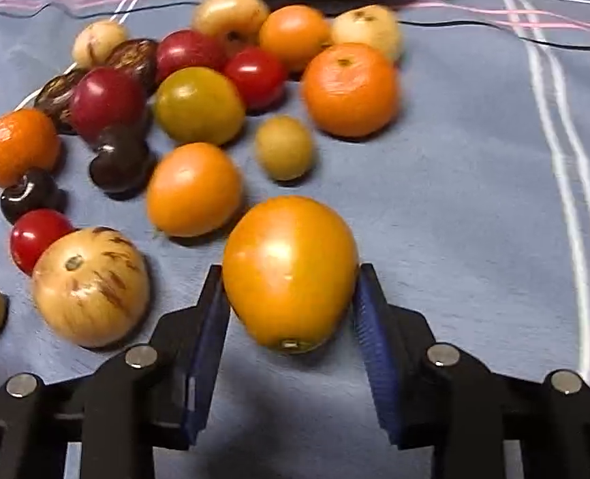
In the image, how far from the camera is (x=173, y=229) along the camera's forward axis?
0.156m

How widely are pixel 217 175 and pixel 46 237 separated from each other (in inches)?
3.05

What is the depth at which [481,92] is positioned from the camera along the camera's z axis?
0.193 m

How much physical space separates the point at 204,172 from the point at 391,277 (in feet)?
0.258

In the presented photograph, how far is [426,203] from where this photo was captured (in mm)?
164

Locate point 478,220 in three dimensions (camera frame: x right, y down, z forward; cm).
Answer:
(7.3, -0.6, 15.6)

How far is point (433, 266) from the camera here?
14.9cm

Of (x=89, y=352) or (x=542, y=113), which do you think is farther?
(x=542, y=113)

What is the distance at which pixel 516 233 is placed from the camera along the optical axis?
0.494 ft

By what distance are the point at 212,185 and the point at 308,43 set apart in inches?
3.93

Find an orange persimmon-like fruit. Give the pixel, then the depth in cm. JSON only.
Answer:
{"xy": [290, 271], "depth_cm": 10.1}

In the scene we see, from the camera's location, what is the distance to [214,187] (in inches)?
5.98

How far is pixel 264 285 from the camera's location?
0.332ft

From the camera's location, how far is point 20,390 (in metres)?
0.064

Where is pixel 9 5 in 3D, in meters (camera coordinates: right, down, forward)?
(-0.327, -0.247, 0.334)

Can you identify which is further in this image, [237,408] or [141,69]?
[141,69]

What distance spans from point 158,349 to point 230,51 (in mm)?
183

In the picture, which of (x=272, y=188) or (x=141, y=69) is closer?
(x=272, y=188)
